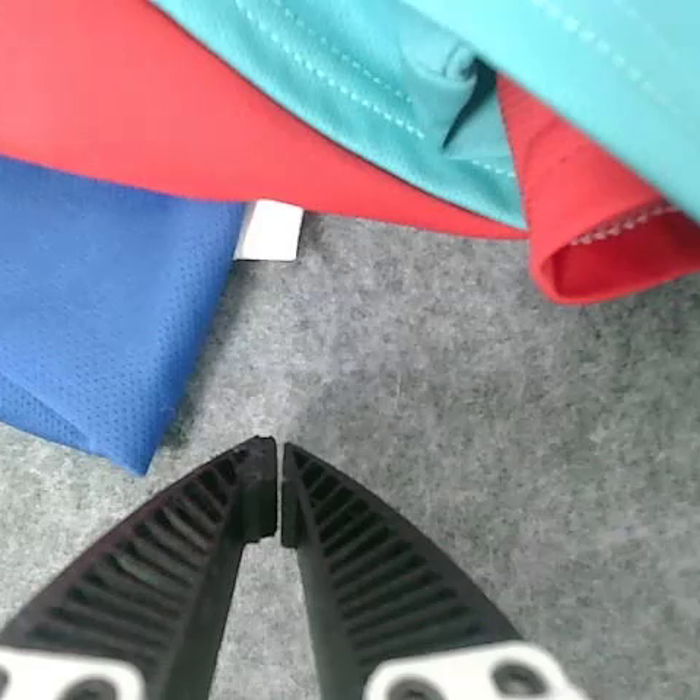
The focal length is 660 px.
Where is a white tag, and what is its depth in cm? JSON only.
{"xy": [271, 222], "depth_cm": 13.5}
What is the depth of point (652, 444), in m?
0.13
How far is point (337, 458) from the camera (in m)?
0.14
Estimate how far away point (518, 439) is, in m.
0.13
